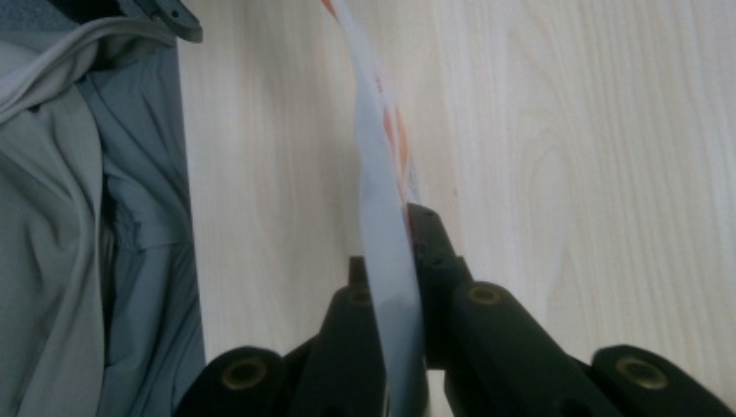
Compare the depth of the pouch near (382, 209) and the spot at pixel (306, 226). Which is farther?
The spot at pixel (306, 226).
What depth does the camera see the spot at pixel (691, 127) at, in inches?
Roughly 10.1 in.
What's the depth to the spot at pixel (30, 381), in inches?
Roughly 11.1 in.
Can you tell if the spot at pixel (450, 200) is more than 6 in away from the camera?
Yes.
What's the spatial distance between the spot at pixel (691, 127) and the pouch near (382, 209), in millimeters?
Roughly 283 mm.
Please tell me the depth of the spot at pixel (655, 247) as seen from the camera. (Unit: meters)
Roughly 0.255 m.
